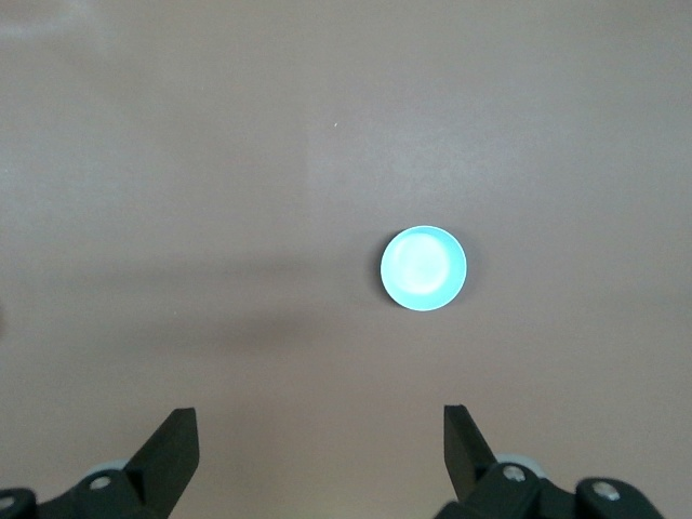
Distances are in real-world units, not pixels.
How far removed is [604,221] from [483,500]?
63.9 cm

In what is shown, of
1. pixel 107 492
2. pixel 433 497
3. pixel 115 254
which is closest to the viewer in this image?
pixel 107 492

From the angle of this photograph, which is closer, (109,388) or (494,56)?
(494,56)

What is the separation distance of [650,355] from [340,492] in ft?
1.767

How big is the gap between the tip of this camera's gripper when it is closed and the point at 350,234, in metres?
0.473

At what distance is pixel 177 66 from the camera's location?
23.46 inches

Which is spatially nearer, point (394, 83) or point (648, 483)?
point (394, 83)

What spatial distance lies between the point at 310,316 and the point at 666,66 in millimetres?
625

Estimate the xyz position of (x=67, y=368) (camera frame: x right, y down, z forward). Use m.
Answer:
(-0.448, 0.171, 0.660)

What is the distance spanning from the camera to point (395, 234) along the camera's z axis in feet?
2.050

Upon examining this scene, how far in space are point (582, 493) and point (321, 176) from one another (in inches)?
21.91

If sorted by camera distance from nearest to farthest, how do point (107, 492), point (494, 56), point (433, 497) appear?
point (107, 492) → point (494, 56) → point (433, 497)

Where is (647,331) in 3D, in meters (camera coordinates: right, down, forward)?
(0.460, 0.108, 0.639)

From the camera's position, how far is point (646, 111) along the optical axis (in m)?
0.596

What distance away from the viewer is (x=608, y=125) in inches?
23.59

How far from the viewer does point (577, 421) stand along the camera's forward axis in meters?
0.661

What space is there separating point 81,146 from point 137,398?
1.305 feet

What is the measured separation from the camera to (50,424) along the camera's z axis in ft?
2.209

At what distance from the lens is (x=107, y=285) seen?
2.106ft

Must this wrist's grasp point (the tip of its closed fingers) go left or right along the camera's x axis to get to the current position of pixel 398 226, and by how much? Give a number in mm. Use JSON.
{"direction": "right", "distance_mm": 85}

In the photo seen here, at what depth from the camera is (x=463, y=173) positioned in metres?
0.611

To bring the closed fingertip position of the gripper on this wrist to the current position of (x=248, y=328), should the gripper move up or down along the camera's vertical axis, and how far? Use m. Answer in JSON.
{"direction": "down", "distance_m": 0.044}

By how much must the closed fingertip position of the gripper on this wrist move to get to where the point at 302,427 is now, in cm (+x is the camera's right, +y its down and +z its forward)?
(-6.4, 20.7, 50.5)

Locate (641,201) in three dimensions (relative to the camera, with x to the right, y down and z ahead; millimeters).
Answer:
(433, -88, 613)

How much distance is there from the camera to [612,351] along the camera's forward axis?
0.644 meters

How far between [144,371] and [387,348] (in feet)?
1.269

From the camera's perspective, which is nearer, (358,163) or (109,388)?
(358,163)
